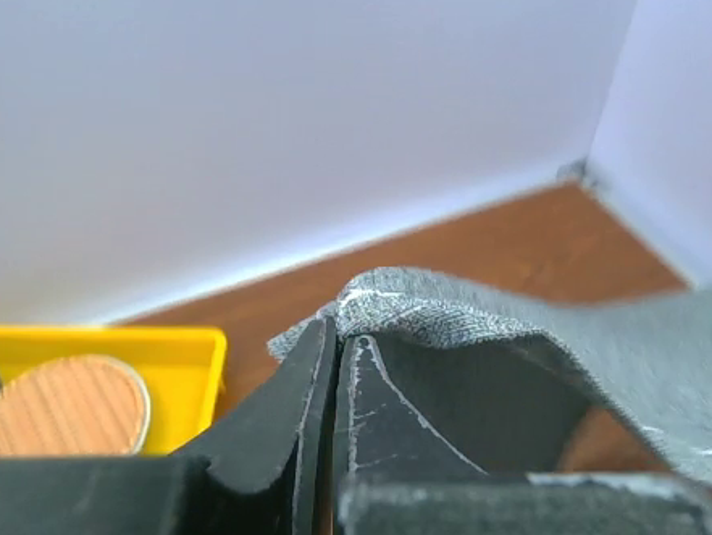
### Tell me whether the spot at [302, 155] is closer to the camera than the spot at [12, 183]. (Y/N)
N

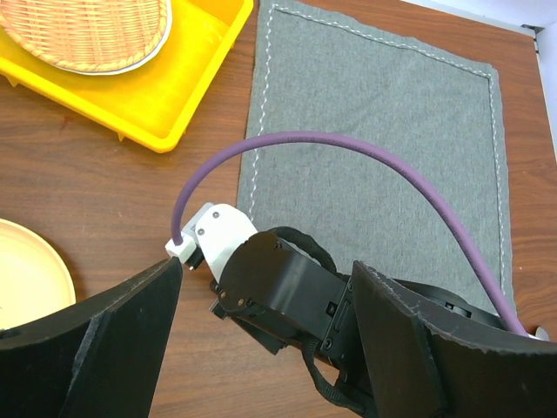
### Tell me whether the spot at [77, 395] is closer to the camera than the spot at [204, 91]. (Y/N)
Y

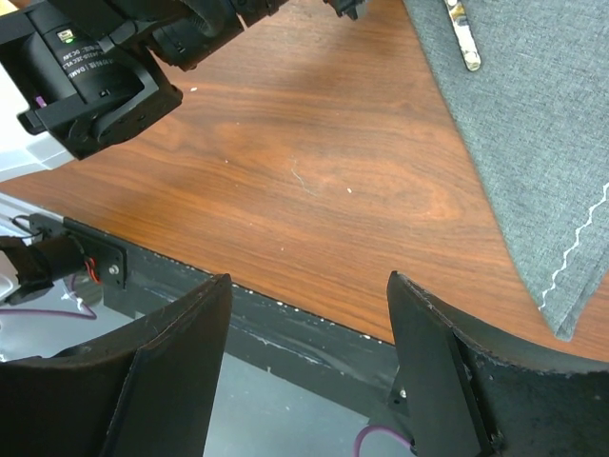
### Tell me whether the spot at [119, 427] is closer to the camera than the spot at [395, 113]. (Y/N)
Y

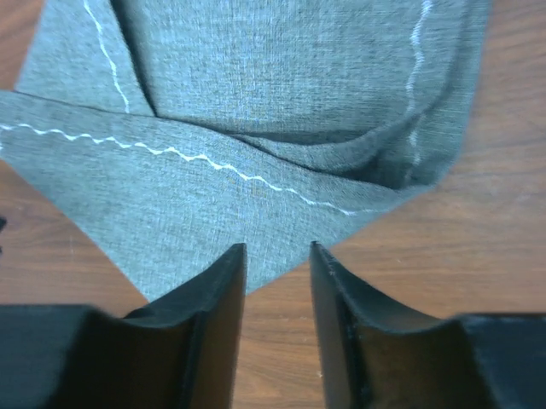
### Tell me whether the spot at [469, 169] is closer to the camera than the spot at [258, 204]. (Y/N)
Y

